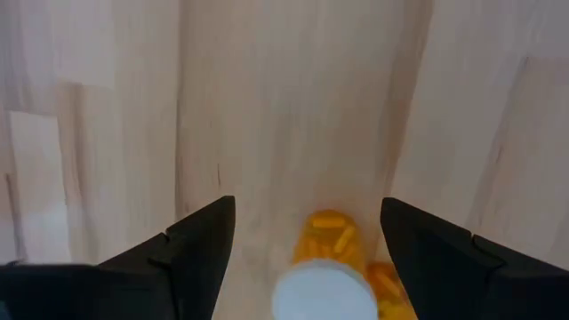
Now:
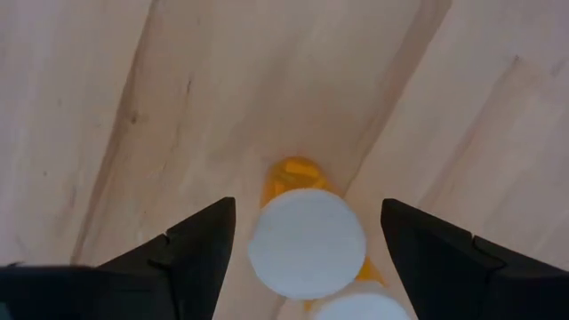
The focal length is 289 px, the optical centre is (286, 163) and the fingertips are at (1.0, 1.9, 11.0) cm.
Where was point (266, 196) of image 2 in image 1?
[299, 252]
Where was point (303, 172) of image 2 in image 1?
[328, 225]
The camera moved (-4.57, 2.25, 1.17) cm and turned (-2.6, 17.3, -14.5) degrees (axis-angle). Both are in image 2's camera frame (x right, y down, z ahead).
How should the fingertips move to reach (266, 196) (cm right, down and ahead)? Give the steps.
Match in image 1: (299, 252)
Lens distortion: small
Corrected for the turn = (299, 252) rotated by (2.6, -17.3, 14.5) degrees = (189, 231)
Parallax in x = 189 - 266 = -77 px
Pixels from centre = 189 - 286 = -97 px
Depth = (focal length * move right - pixels from centre * move ahead) / parallax = (289 * (-4.57) - (-97) * 1.17) / (-77) = (-1320.73 - (-113.49)) / (-77) = -1207.24 / (-77) = 15.7 cm
Right of the camera = (x - centre x) * depth / focal length = (266 - 286) * 15.7 / 289 = -1.1 cm
Down from the camera = (y - centre y) * depth / focal length = (196 - 163) * 15.7 / 289 = 1.8 cm
Offset = (right, down, depth) - fingertips = (-1.1, 1.8, 15.7) - (1.0, 1.9, 11.0) = (-2.1, -0.1, 4.7) cm
Between the fingers? no
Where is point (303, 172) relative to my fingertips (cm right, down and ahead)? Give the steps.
Match in image 1: (328, 225)
Lens distortion: small
Corrected for the turn = (328, 225) rotated by (2.6, -17.3, 14.5) degrees = (226, 209)
Parallax in x = 226 - 303 = -77 px
Pixels from centre = 226 - 286 = -60 px
Depth = (focal length * move right - pixels from centre * move ahead) / parallax = (289 * (-4.57) - (-60) * 1.17) / (-77) = (-1320.73 - (-70.2)) / (-77) = -1250.53 / (-77) = 16.2 cm
Right of the camera = (x - centre x) * depth / focal length = (303 - 286) * 16.2 / 289 = 1.0 cm
Down from the camera = (y - centre y) * depth / focal length = (172 - 163) * 16.2 / 289 = 0.5 cm
Offset = (right, down, depth) - fingertips = (1.0, 0.5, 16.2) - (1.0, 1.9, 11.0) = (0.0, -1.4, 5.2) cm
Between the fingers? no
